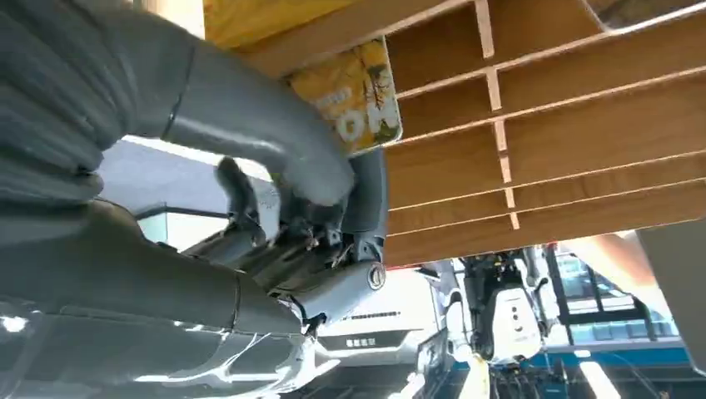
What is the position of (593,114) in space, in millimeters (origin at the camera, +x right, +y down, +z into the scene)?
(120, -44, 178)

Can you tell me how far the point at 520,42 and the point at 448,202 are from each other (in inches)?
4.24

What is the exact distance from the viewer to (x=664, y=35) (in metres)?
0.133

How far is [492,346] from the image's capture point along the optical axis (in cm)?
192.9

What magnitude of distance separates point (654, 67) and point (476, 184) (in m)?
0.085

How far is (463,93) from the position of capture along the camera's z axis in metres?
0.156

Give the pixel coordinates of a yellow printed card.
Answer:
[362, 92]

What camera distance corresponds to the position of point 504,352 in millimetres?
1905

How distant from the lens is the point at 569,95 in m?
0.139

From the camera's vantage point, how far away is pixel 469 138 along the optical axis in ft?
0.651

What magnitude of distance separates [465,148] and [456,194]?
0.088 feet

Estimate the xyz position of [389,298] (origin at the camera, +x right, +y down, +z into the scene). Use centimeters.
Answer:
(74.6, 203.1, 756.1)

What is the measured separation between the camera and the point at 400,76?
0.141 m

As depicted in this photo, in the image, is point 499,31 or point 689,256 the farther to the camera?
point 689,256

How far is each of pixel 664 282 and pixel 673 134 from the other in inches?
5.38

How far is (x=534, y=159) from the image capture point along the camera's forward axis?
0.183 meters

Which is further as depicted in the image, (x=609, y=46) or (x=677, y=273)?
(x=677, y=273)

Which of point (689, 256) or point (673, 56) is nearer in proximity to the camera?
point (673, 56)
